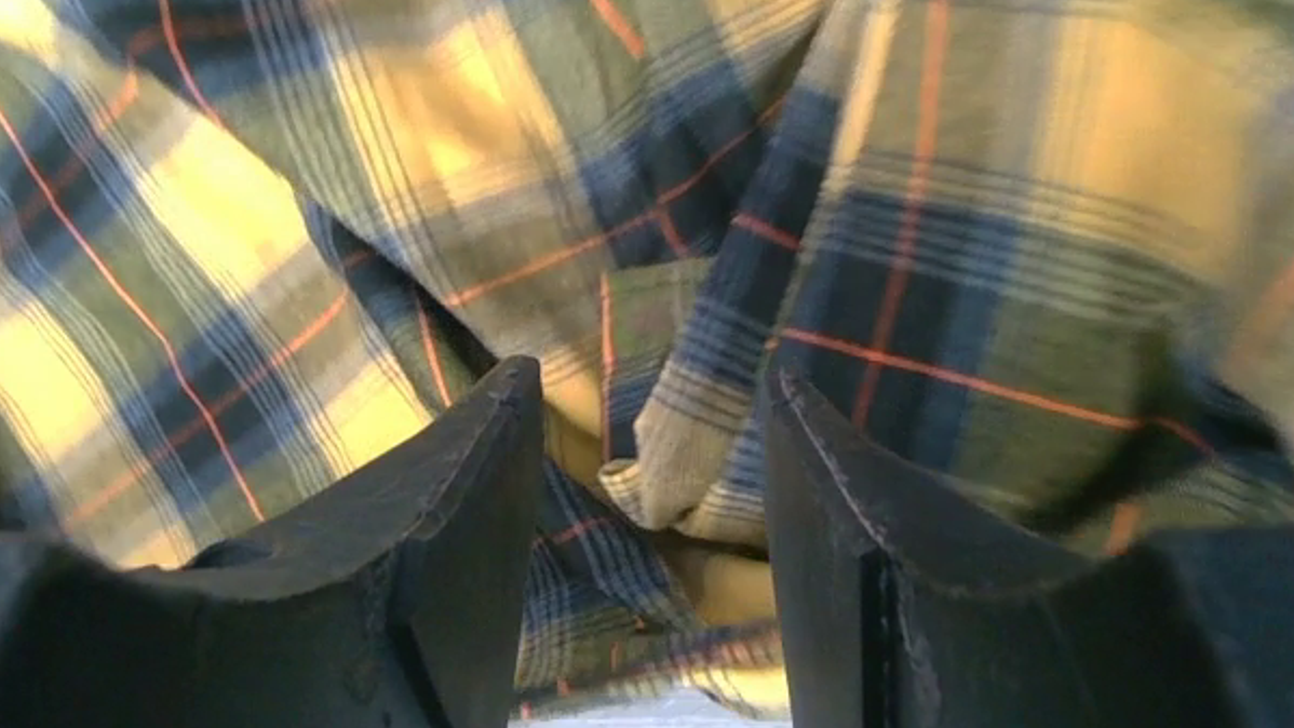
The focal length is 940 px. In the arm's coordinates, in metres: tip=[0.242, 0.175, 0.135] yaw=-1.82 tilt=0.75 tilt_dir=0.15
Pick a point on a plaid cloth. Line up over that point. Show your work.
Plaid cloth: pixel (955, 76)
Spot straight below the gripper: (765, 286)
Offset right in the picture ~ 0.040 m
Offset up in the picture ~ 0.049 m
Picture right, in the arm's axes = (cos(yaw), sin(yaw)) = (cos(-1.82), sin(-1.82)) = (-0.247, -0.969)
Picture up, in the arm's axes = (-sin(yaw), cos(yaw)) = (0.969, -0.247)
Move = offset right * picture right + offset up * picture up = 0.040 * (-0.247, -0.969) + 0.049 * (0.969, -0.247) = (0.038, -0.051) m
Goal = tip + move = (0.242, 0.175) + (0.038, -0.051) = (0.280, 0.124) m
Distance to move = sqrt(0.038**2 + (-0.051)**2) = 0.064 m
Lined up already (within 0.02 m)? 0.064 >= 0.02, so no
